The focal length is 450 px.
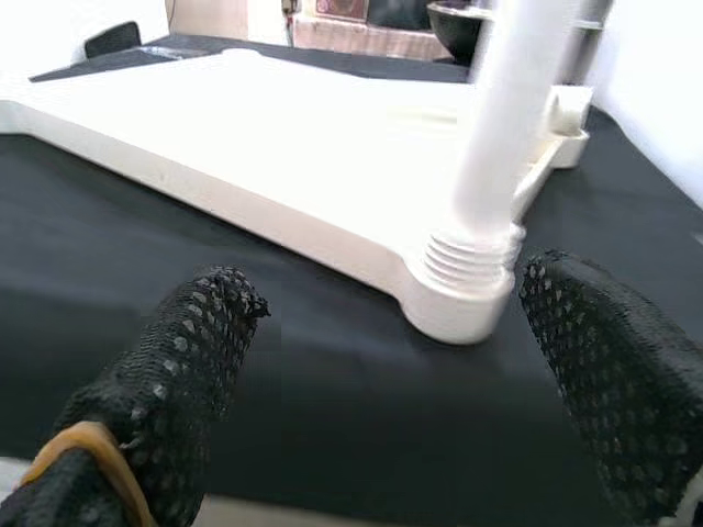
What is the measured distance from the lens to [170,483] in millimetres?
61

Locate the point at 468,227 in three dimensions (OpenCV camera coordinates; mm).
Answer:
(57, -15, 214)

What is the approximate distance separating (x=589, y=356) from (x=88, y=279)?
0.297 m

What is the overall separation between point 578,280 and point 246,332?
0.066 m

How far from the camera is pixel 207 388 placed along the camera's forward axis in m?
0.072

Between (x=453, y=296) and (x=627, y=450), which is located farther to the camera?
(x=453, y=296)

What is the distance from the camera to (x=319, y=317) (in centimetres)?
26.6

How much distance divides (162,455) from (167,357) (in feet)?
0.043

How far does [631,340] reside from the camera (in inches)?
2.62

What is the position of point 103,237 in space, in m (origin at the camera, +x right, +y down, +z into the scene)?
(-0.180, -0.016, 0.323)

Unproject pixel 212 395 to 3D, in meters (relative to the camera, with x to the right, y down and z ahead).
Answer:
(-0.023, 0.023, 0.074)

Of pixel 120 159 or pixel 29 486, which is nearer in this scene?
pixel 29 486

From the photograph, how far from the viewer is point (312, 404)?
23.5cm

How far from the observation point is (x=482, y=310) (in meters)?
0.229

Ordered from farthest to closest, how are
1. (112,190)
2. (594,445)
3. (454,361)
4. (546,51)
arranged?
(112,190), (454,361), (546,51), (594,445)

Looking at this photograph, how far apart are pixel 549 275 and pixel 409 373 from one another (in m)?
0.162

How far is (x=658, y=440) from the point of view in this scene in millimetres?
61

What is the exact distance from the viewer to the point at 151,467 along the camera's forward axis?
59 millimetres

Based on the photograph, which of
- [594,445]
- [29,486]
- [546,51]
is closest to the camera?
[29,486]

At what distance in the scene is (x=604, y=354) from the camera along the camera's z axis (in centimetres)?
7.1
